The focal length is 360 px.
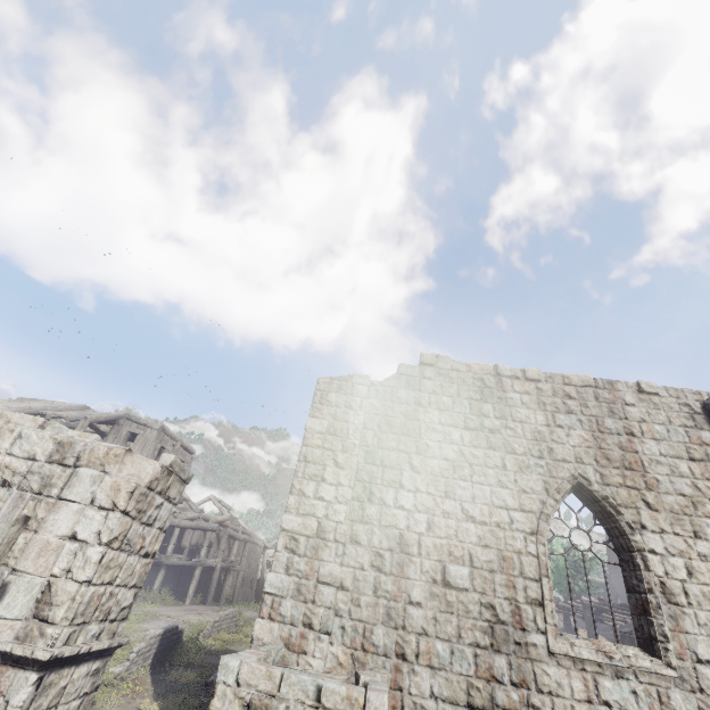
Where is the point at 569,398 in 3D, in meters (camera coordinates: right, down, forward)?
(5.43, 1.15, 9.15)

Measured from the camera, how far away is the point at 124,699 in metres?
9.56

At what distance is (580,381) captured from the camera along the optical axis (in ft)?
30.7

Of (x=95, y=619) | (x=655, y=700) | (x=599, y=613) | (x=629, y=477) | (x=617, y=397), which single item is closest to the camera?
(x=655, y=700)

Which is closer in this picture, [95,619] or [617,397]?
[95,619]

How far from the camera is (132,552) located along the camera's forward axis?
8.01 m

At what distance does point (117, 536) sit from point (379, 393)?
639 cm

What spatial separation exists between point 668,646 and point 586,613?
25336 mm

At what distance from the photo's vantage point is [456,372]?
31.9 ft

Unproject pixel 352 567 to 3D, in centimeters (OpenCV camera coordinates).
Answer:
(-5, 423, 714)

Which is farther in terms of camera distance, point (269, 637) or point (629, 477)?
point (629, 477)

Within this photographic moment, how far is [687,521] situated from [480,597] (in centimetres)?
469

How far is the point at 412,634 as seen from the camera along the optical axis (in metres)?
6.54

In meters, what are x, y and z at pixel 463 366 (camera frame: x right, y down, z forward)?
(2.95, 0.37, 9.83)

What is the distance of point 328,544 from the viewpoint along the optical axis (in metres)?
7.12

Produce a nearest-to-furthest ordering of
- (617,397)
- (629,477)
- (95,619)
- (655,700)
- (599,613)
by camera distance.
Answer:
1. (655,700)
2. (95,619)
3. (629,477)
4. (617,397)
5. (599,613)

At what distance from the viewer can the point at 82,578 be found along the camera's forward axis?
6637 millimetres

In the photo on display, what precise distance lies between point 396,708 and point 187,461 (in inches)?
804

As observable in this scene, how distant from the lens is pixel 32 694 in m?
5.86

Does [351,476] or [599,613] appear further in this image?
[599,613]

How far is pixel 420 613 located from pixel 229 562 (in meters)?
25.4

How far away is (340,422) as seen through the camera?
28.1ft

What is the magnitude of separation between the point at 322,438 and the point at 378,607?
11.2 ft
